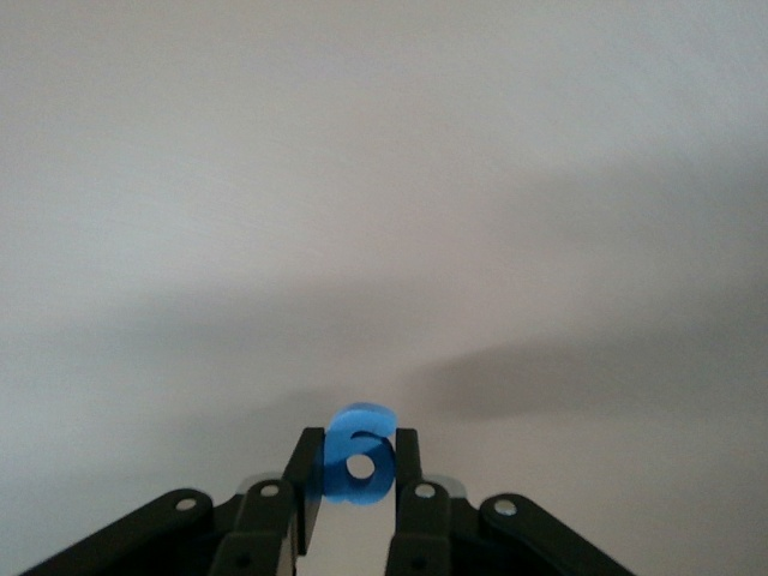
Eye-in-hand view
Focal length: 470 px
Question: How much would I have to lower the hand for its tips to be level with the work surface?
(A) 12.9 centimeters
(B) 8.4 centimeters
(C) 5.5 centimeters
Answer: C

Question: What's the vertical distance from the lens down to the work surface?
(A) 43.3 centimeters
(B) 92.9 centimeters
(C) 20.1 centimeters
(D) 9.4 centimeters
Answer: C

